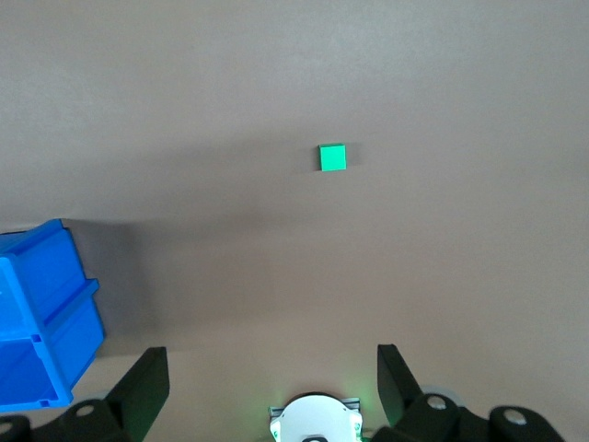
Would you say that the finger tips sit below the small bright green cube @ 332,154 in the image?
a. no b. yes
b
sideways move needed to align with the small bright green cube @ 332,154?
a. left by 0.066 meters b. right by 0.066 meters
b
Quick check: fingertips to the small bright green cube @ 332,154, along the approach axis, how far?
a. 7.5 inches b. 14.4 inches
b
